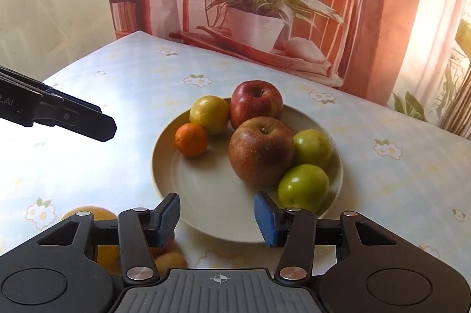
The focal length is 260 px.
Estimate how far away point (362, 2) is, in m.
0.374
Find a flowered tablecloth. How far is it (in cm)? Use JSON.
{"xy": [386, 130], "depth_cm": 32.3}
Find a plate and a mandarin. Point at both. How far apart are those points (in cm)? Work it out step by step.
Plate: at (194, 200), depth ≈ 24.5 cm
Mandarin: at (191, 139), depth ≈ 26.6 cm
Gap in the image plane ≈ 5.9 cm
Depth gap = 26.6 - 24.5 = 2.1 cm
Straight-line distance = √(gap in the image plane² + depth gap²) = √(5.9² + 2.1²) = 6.3 cm
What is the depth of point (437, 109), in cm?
39.7
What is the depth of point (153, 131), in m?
0.325
